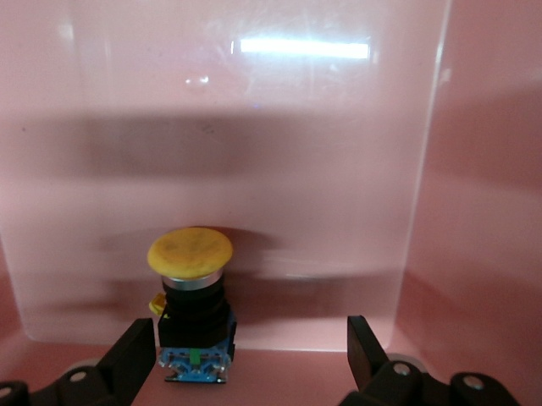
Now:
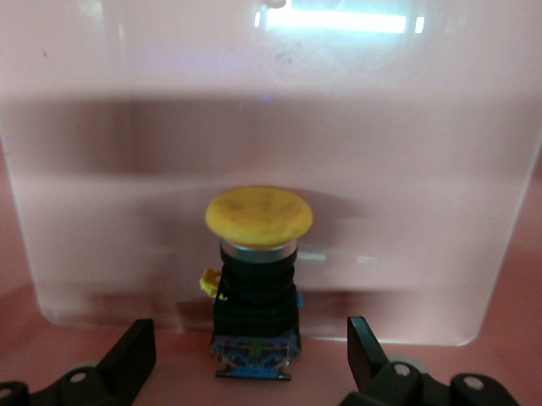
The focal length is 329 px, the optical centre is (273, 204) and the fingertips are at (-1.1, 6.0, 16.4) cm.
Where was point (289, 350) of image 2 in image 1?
[222, 358]
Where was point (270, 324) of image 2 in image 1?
[204, 337]
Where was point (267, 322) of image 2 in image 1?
[202, 334]
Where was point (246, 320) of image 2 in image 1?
[186, 333]
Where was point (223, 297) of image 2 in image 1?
[167, 317]
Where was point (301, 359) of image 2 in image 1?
[233, 366]
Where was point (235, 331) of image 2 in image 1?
[177, 344]
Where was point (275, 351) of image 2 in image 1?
[211, 359]
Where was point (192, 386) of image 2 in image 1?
[146, 390]
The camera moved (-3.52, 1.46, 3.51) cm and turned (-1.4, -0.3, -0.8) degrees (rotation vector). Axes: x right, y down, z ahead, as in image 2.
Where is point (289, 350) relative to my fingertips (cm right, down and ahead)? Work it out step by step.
Same point in image 1: (222, 358)
Lens distortion: small
Corrected for the turn = (222, 358) rotated by (1.4, 0.3, 0.8) degrees = (222, 347)
Shift in x = 222 - 289 = -67 px
Pixels from centre = 222 - 273 = -51 px
Depth = (focal length × move right - pixels from centre × move ahead) / shift = (329 × (-3.52) - (-51) × 3.51) / (-67) = (-1158.08 - (-179.01)) / (-67) = -979.07 / (-67) = 14.6 cm
Right of the camera = (x - centre x) × depth / focal length = (289 - 273) × 14.6 / 329 = 0.7 cm
Down from the camera = (y - centre y) × depth / focal length = (350 - 204) × 14.6 / 329 = 6.5 cm
Offset = (right, down, depth) - fingertips = (0.7, 6.5, 14.6) - (-1.1, 6.0, 16.4) = (1.8, 0.5, -1.8) cm
Between the fingers? yes
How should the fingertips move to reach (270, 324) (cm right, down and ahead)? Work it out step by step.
Same point in image 1: (204, 337)
Lens distortion: small
Corrected for the turn = (204, 337) rotated by (1.4, 0.3, 0.8) degrees = (205, 327)
Shift in x = 205 - 270 = -65 px
Pixels from centre = 205 - 273 = -68 px
Depth = (focal length × move right - pixels from centre × move ahead) / shift = (329 × (-3.52) - (-68) × 3.51) / (-65) = (-1158.08 - (-238.68)) / (-65) = -919.4 / (-65) = 14.1 cm
Right of the camera = (x - centre x) × depth / focal length = (270 - 273) × 14.1 / 329 = -0.1 cm
Down from the camera = (y - centre y) × depth / focal length = (324 - 204) × 14.1 / 329 = 5.1 cm
Offset = (right, down, depth) - fingertips = (-0.1, 5.1, 14.1) - (-1.1, 6.0, 16.4) = (1.0, -0.9, -2.3) cm
Between the fingers? yes
